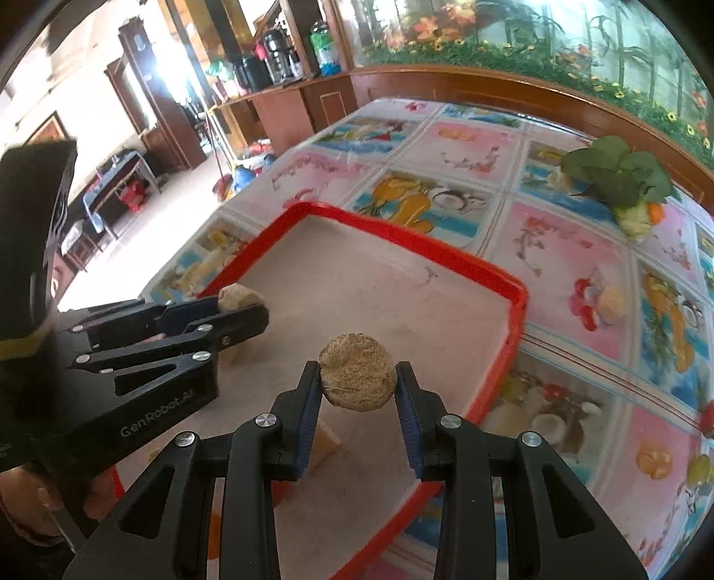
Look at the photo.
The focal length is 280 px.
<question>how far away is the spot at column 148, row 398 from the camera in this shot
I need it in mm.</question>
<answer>Maybe 65 mm.</answer>
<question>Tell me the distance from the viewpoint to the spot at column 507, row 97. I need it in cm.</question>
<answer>It's 70 cm away.</answer>
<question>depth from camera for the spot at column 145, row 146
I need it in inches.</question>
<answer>108 in or so.</answer>
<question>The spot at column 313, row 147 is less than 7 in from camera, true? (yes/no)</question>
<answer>No</answer>
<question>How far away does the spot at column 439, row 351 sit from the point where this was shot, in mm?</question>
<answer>Its depth is about 155 mm.</answer>
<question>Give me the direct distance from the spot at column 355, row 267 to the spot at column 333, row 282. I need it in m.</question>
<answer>Roughly 0.02 m.</answer>
